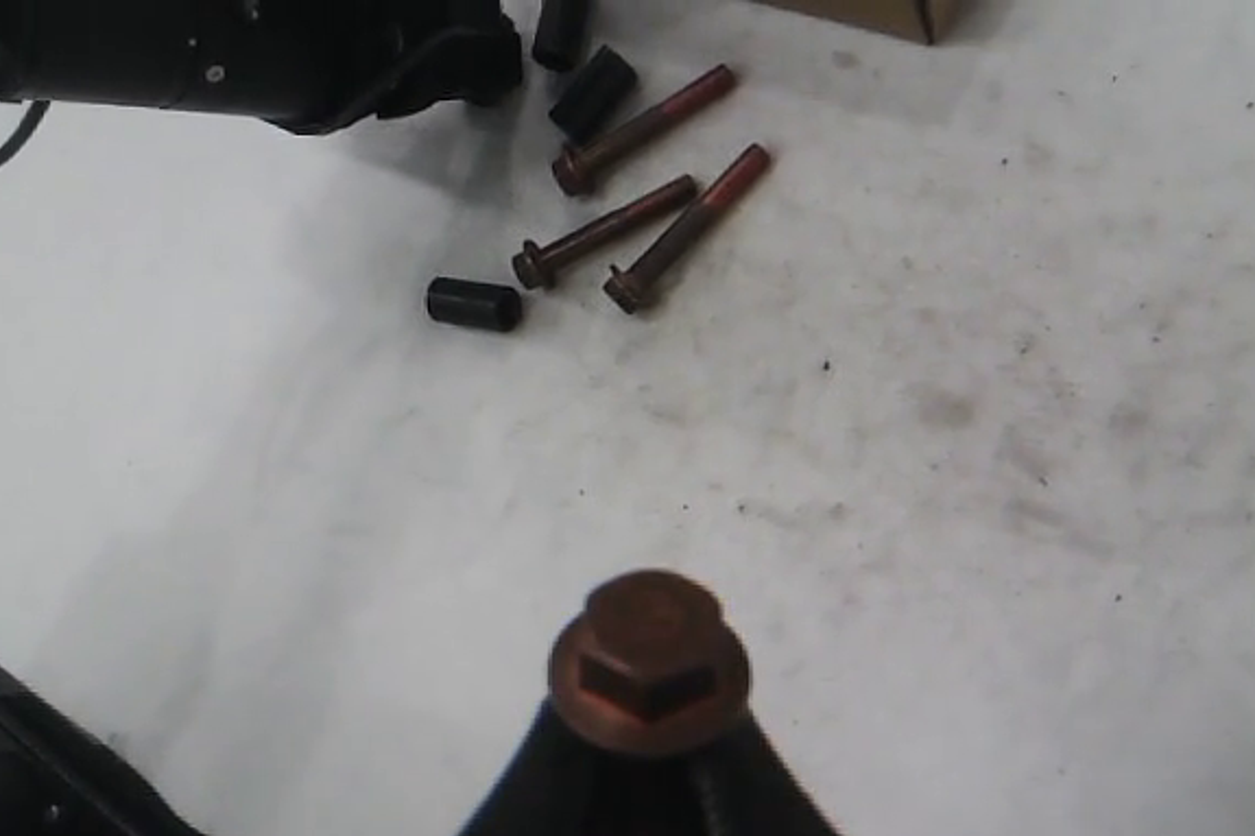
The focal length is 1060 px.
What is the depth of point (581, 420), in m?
0.391
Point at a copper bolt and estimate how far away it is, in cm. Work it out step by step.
Position in the image: (649, 666)
Edge pixels: (558, 712), (730, 626)
Size in the image = √((730 - 558)² + (712 - 626)²) = 192 px
Real size ≈ 1.9 cm
Distance from the camera = focal length · real size / size in the image = 1060 · 1.9 / 192 = 10.5 cm
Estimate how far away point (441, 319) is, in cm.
41.6
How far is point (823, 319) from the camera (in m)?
0.357
